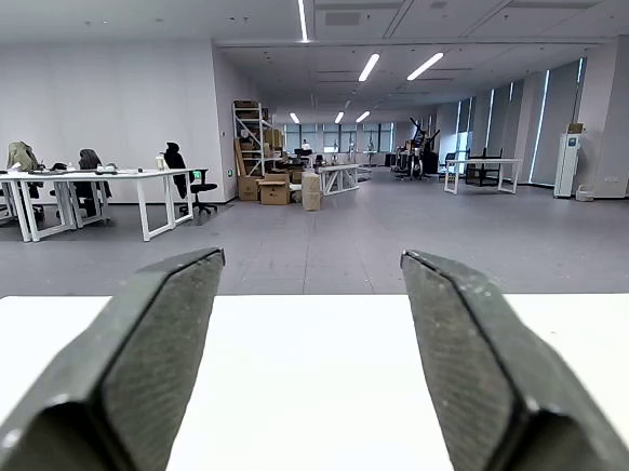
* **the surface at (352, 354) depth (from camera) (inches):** 13.3
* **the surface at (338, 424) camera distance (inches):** 10.0
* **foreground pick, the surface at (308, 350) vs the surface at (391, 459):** surface at (391, 459)
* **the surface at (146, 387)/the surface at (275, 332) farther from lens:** surface at (275, 332)
